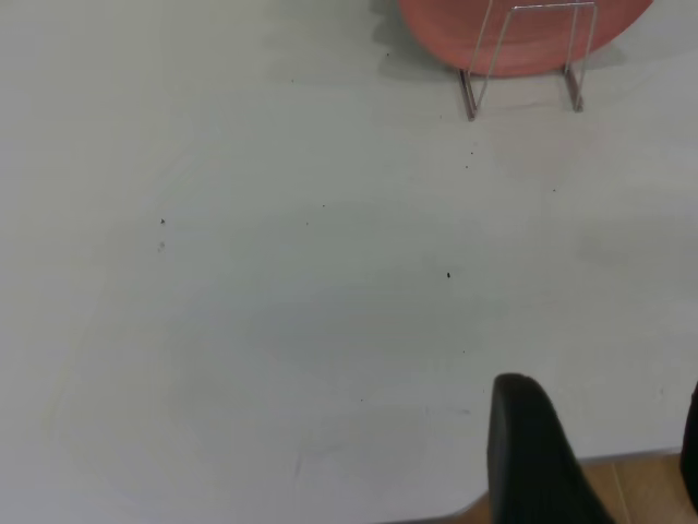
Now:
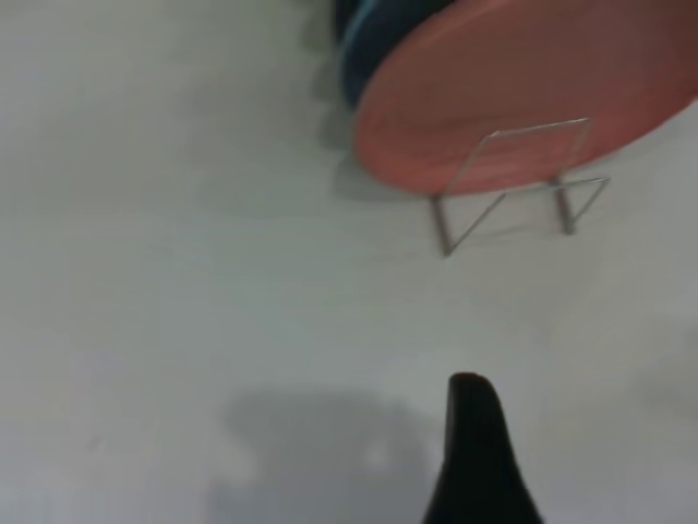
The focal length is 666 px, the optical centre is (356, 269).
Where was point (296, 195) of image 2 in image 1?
[347, 72]
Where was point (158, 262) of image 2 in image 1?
[229, 109]
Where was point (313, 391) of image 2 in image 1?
[345, 208]
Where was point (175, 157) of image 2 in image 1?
[254, 42]
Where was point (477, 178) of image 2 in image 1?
[499, 58]
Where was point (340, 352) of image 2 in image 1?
[371, 182]
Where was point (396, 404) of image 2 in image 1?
[415, 223]
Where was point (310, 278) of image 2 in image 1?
[352, 129]
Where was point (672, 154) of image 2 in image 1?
[671, 62]
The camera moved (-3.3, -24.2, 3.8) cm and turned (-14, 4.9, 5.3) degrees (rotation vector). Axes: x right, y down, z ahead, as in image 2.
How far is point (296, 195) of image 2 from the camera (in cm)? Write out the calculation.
Same point in image 1: (347, 72)
Lens distortion: small
Without the rotation = (347, 72) rotated by (14, -4.9, -5.3) degrees = (257, -120)
Shift in y = -120 - 195 = -315 px
Pixels from centre = -120 - 269 = -389 px
Depth = (focal length * move down - pixels from centre * move ahead) / shift = (666 * (-24.2) - (-389) * 3.8) / (-315) = (-16117.2 - (-1478.2)) / (-315) = -14639 / (-315) = 46.5 cm
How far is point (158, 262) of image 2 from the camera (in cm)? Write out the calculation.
Same point in image 1: (229, 109)
Lens distortion: small
Without the rotation = (229, 109) rotated by (14, -4.9, -5.3) degrees = (129, -66)
Shift in y = -66 - 262 = -328 px
Pixels from centre = -66 - 269 = -335 px
Depth = (focal length * move down - pixels from centre * move ahead) / shift = (666 * (-24.2) - (-335) * 3.8) / (-328) = (-16117.2 - (-1273)) / (-328) = -14844.2 / (-328) = 45.3 cm
